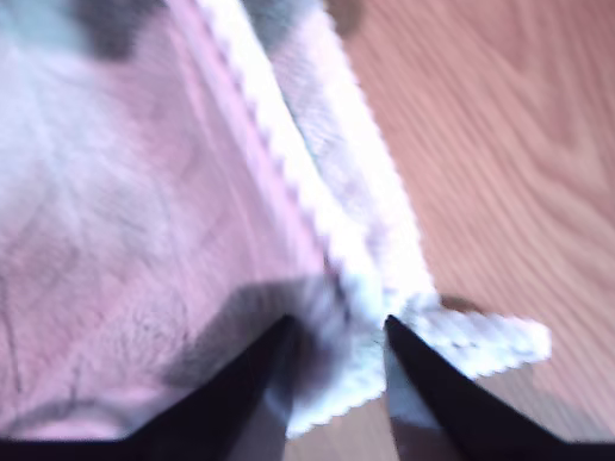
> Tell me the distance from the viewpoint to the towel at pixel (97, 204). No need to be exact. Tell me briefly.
0.16 metres from the camera.
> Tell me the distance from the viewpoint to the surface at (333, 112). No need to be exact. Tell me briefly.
0.18 metres from the camera.
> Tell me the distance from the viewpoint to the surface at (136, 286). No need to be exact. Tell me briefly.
0.16 metres from the camera.
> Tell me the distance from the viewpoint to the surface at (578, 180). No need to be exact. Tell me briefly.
0.20 metres from the camera.
